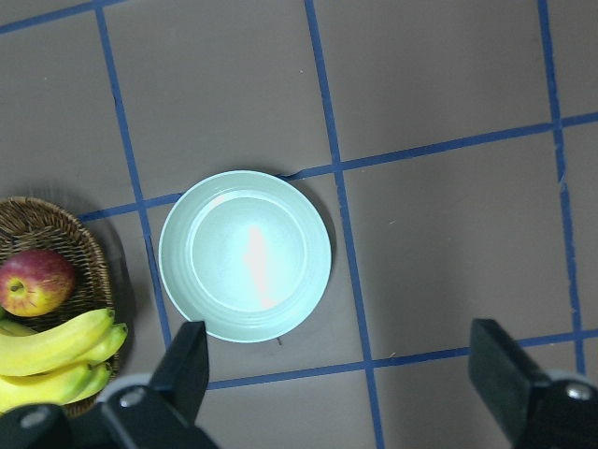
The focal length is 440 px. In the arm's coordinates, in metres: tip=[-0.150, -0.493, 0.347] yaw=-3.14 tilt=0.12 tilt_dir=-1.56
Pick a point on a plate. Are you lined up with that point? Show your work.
Plate: at (244, 252)
Spot straight below the gripper: (324, 232)
Offset right in the image ≈ -0.095 m
Offset up in the image ≈ -0.026 m
Image right, in the arm's axes = (cos(yaw), sin(yaw)) = (cos(-3.14), sin(-3.14)) = (-1.000, -0.002)
Image up, in the arm's axes = (-sin(yaw), cos(yaw)) = (0.002, -1.000)
Move = offset right * image right + offset up * image up = -0.095 * (-1.000, -0.002) + (-0.026) * (0.002, -1.000) = (0.095, 0.026) m
Target = tip + move = (-0.150, -0.493) + (0.095, 0.026) = (-0.055, -0.467) m
Length of the move = sqrt(0.095^2 + 0.026^2) = 0.098 m
Lined up (within 0.02 m)? 0.098 >= 0.02, so no
